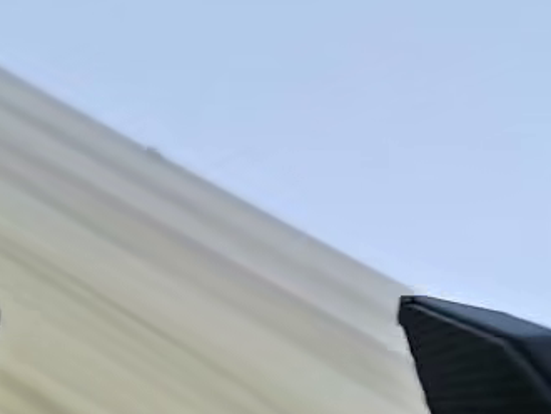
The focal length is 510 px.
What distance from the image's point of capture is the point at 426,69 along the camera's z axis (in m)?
0.636

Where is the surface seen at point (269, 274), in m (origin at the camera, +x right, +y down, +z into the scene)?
(-0.007, 0.075, 0.556)

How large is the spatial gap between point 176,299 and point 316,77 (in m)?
0.367

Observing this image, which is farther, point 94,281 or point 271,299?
point 271,299

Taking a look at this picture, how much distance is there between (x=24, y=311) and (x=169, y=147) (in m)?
0.437

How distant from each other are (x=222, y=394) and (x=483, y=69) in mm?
484

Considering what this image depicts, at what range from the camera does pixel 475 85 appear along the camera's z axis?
63.1 cm

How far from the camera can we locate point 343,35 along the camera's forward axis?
0.644 meters

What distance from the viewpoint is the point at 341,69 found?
65.2 centimetres

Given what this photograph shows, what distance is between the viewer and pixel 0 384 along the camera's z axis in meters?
0.240

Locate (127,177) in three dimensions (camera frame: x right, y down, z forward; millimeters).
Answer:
(-181, -36, 608)

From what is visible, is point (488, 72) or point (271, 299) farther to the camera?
point (488, 72)

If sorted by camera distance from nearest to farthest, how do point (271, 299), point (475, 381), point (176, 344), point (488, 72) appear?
point (475, 381) < point (176, 344) < point (271, 299) < point (488, 72)

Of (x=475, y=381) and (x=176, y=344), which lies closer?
(x=475, y=381)

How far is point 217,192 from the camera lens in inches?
28.36

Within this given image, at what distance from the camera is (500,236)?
25.86 inches

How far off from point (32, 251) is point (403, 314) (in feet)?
1.109

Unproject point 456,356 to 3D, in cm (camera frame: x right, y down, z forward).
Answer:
(2.9, 2.4, 8.4)

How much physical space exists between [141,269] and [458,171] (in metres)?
0.411

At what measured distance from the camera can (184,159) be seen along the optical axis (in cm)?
71.3

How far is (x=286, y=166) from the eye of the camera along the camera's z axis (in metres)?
0.689

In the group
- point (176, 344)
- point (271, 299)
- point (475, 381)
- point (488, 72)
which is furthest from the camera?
point (488, 72)

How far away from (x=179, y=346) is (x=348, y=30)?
0.446 metres
